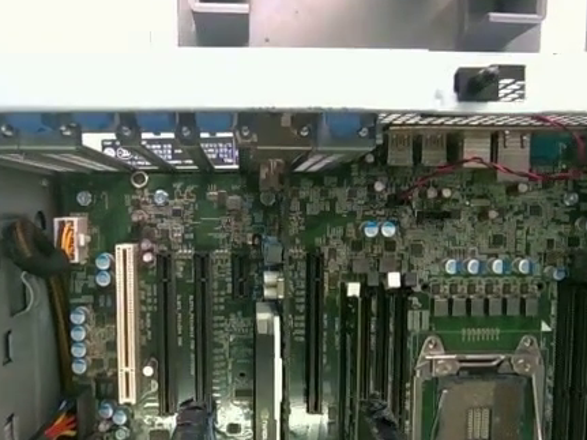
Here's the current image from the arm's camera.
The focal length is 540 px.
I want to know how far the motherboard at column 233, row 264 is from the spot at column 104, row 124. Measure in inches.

About 5 inches, straight-line.

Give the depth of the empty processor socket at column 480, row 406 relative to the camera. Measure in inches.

Its depth is about 12 inches.

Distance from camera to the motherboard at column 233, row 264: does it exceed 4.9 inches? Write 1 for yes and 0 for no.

1

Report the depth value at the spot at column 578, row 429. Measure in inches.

It's about 12 inches away.

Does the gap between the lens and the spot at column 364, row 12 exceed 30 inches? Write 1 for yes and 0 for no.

0

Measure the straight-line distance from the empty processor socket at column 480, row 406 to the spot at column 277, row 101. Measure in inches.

Around 9 inches.

